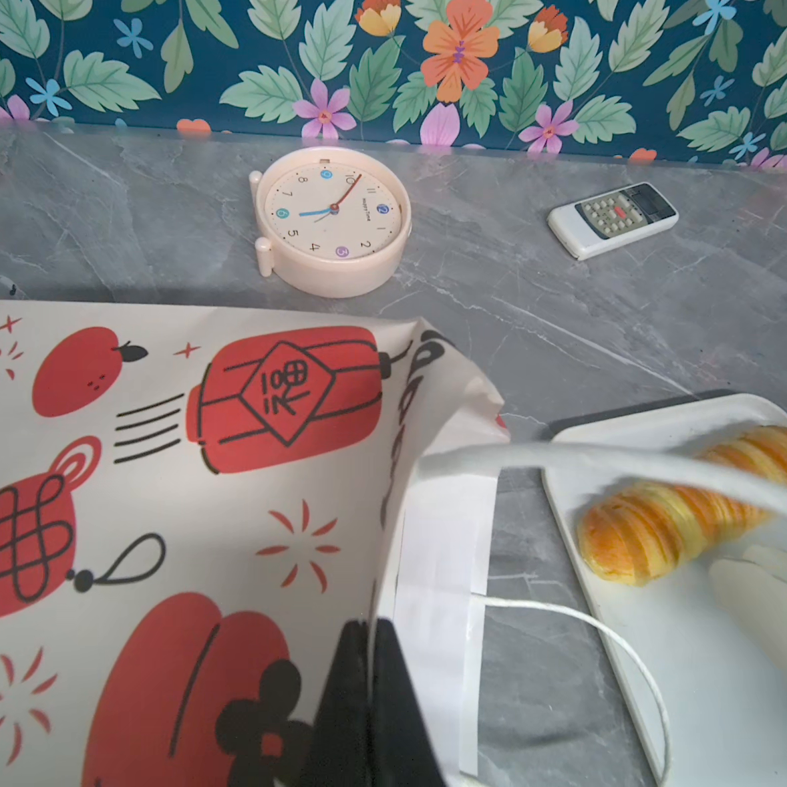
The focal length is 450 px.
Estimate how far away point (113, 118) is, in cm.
43.2
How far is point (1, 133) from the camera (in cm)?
39.7
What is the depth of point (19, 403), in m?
0.23
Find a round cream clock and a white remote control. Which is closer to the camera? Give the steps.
Round cream clock: pixel (333, 204), depth ≈ 36.0 cm
White remote control: pixel (626, 214), depth ≈ 42.6 cm
Comparison: 36.0 < 42.6
Closer: round cream clock
